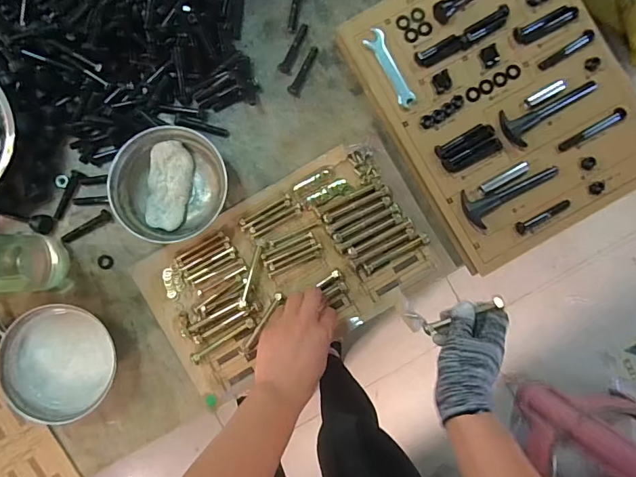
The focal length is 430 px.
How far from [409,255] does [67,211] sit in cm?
47.7

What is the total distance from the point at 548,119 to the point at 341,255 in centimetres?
33.3

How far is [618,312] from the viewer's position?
4.667ft

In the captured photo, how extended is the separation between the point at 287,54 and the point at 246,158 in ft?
0.520

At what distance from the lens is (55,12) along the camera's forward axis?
0.543 meters

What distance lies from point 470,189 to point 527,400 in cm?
100.9

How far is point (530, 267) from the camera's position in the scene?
1393 millimetres

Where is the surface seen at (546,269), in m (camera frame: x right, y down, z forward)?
(0.724, 0.098, 1.402)

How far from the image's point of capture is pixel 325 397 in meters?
1.081

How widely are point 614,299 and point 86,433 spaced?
4.986 feet

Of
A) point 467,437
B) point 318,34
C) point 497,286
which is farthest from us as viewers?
point 497,286

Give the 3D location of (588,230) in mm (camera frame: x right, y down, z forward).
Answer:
(866, -25, 1421)

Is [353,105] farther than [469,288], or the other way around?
[469,288]

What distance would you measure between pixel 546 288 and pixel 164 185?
1.265 m

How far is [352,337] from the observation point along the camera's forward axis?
4.268ft

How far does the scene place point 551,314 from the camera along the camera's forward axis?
141.1cm

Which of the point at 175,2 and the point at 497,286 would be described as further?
the point at 497,286

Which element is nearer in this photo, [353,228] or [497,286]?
[353,228]

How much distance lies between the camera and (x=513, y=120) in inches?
23.18

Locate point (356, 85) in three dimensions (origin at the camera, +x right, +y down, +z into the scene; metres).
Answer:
(0.054, -0.218, 0.616)

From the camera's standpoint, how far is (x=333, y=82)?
2.017 feet

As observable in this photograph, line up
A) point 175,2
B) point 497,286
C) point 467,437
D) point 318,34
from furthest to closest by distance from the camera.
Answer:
1. point 497,286
2. point 318,34
3. point 175,2
4. point 467,437

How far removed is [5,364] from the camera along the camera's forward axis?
53.9 centimetres
